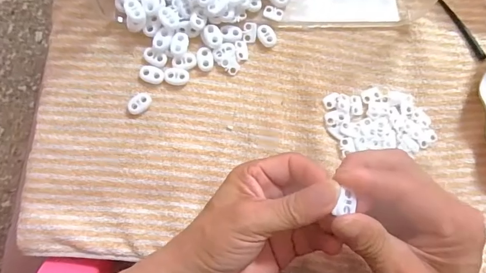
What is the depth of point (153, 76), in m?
0.33
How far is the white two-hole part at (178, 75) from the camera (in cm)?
33.5
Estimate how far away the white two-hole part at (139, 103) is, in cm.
33.0
